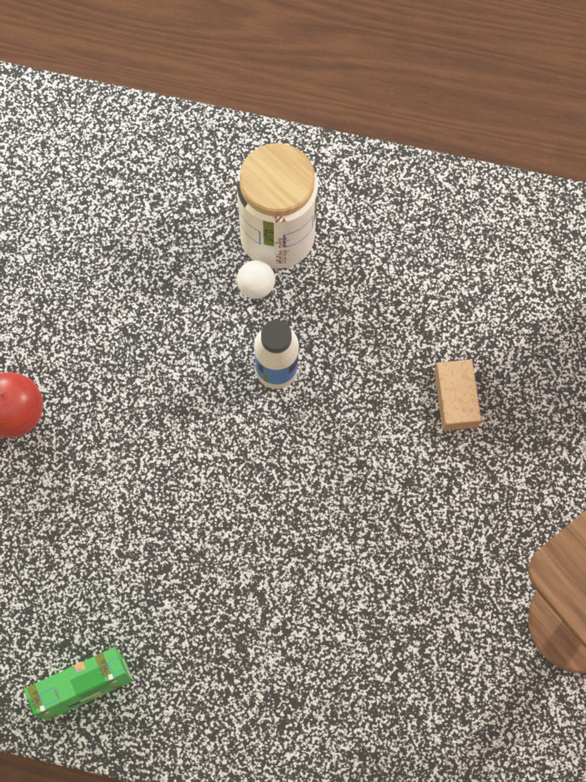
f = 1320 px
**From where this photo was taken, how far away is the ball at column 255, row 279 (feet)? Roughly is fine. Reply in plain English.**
In camera coordinates, the ball at column 255, row 279 has a depth of 4 feet.

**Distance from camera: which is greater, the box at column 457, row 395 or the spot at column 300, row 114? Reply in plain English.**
Comparing the box at column 457, row 395 with the spot at column 300, row 114, the object at greater depth is the spot at column 300, row 114.

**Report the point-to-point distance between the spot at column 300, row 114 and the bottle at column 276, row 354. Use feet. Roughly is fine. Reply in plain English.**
Measured in 3D, the distance from the spot at column 300, row 114 to the bottle at column 276, row 354 is 3 feet.

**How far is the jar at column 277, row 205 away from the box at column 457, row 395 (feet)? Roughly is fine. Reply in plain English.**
The Euclidean distance from the jar at column 277, row 205 to the box at column 457, row 395 measures 1 foot.

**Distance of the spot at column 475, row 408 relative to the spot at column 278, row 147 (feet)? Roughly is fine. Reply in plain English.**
Taking depth into account, the spot at column 278, row 147 and the spot at column 475, row 408 are 1 foot apart.

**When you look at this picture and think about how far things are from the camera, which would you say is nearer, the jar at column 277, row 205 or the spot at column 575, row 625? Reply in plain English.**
Depth-wise, of the jar at column 277, row 205 and the spot at column 575, row 625, the nearer is the spot at column 575, row 625.

